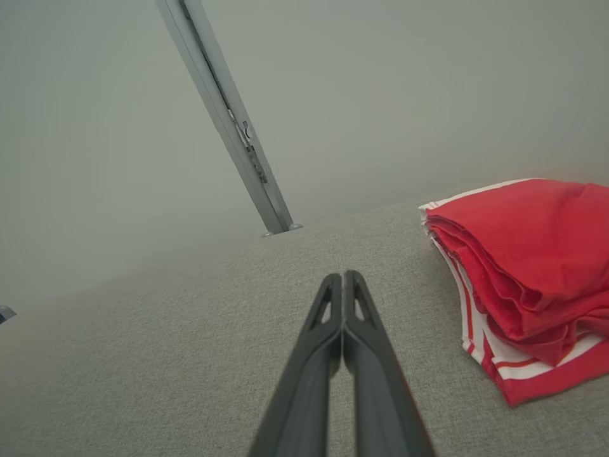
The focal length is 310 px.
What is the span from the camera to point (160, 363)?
31.5 cm

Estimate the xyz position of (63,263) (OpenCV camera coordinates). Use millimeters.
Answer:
(-686, 101, 957)

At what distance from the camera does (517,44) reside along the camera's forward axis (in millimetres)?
562

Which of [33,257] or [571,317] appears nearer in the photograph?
[571,317]

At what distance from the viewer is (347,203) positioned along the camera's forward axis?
2.535ft

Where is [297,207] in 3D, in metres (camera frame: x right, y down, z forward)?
(-0.016, -0.051, 0.801)

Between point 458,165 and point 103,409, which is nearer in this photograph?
point 103,409

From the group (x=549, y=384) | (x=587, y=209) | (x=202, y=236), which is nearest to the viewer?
(x=549, y=384)

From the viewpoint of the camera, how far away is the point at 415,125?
2.168 feet

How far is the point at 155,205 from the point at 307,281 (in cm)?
61.8

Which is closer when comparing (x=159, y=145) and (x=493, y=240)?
(x=493, y=240)

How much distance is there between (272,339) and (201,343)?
0.08 metres

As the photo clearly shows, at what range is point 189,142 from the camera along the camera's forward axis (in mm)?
740

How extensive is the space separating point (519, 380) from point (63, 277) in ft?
3.85

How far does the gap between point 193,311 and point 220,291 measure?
0.04m

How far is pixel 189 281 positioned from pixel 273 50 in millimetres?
467

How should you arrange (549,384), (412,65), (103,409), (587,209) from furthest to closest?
(412,65)
(103,409)
(587,209)
(549,384)

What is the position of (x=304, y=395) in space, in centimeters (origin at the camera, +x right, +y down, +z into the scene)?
(0.0, 3.4, 6.2)

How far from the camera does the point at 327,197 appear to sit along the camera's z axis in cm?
77.4

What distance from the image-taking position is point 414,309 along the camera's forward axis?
0.26 meters

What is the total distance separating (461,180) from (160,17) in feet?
2.26

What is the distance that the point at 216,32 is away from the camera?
64.0 centimetres

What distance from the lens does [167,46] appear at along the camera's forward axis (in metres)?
0.65
